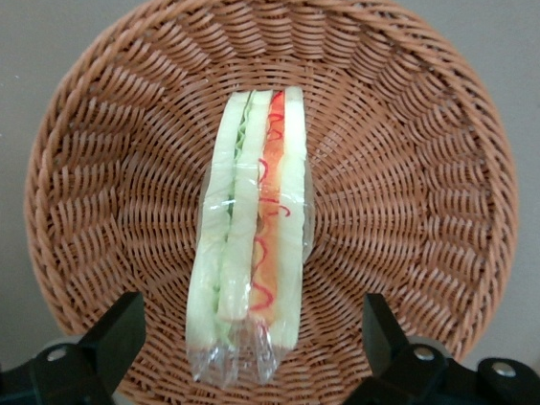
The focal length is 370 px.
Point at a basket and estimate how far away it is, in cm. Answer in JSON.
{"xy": [415, 185], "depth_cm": 25.8}
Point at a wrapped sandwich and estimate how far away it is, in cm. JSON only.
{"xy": [251, 242], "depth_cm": 16.8}
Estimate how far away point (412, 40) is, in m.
0.198
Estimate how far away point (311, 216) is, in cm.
19.0
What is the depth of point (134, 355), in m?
0.139
